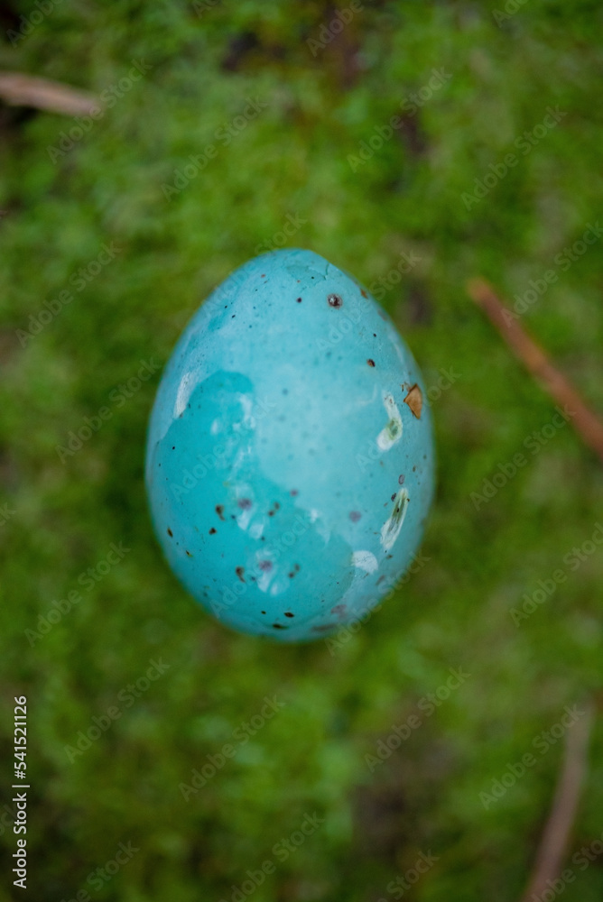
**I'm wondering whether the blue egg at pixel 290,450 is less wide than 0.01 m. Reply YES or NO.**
NO

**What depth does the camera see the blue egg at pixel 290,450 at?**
2.4 in

